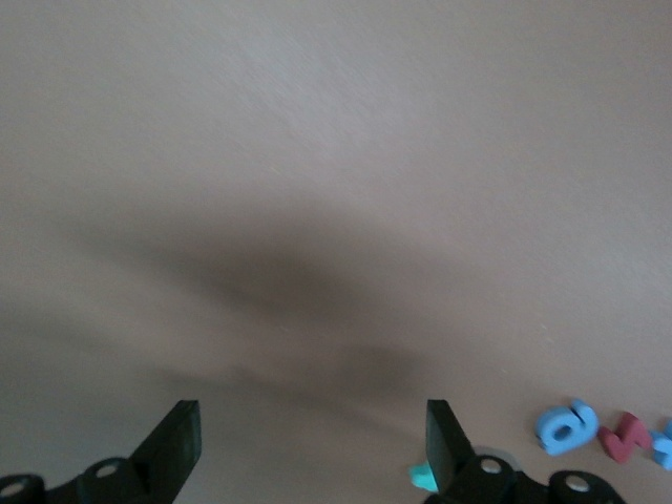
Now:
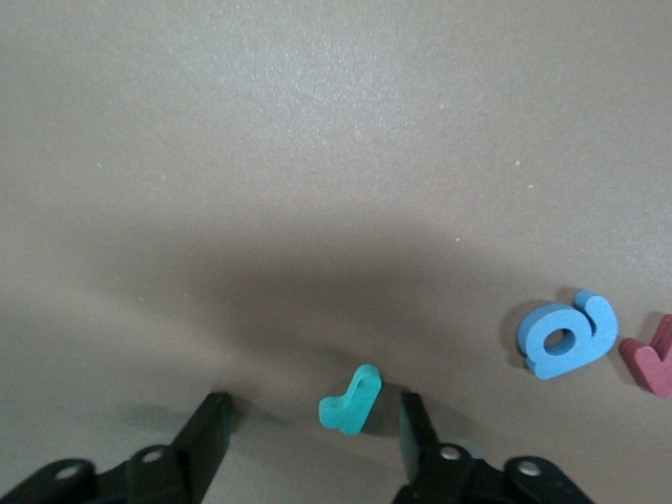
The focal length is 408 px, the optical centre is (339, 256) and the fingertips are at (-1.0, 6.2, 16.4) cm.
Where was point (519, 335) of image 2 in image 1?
[536, 427]
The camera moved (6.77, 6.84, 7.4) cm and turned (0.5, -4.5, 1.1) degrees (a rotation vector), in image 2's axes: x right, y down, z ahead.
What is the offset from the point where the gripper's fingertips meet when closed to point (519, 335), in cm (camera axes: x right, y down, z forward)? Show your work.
In image 1: (536, 427)
Lens distortion: small
Without the rotation = (536, 427) rotated by (-0.5, 4.5, -1.1) degrees = (582, 434)
Parallax in y = 434 - 335 = 99 px
Pixels from centre = 434 - 256 = 178 px
Depth = (focal length × move down - pixels from centre × move ahead) / parallax = (408 × 6.84 - 178 × 7.4) / 99 = (2790.72 - 1317.2) / 99 = 1473.52 / 99 = 14.9 cm
Right of the camera = (x - centre x) × depth / focal length = (519 - 339) × 14.9 / 408 = 6.6 cm
Down from the camera = (y - centre y) × depth / focal length = (335 - 256) × 14.9 / 408 = 2.9 cm
Offset = (right, down, depth) - fingertips = (6.6, 2.9, 14.9) - (-1.0, 6.2, 16.4) = (7.6, -3.3, -1.5) cm
If I closed now, would that point be between the fingertips? no
